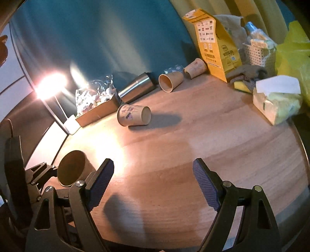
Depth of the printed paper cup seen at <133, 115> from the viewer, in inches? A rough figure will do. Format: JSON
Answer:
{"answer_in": 13}
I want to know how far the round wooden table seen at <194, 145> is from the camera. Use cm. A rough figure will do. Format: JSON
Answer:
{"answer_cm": 23}
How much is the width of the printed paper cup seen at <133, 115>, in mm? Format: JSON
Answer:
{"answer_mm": 61}
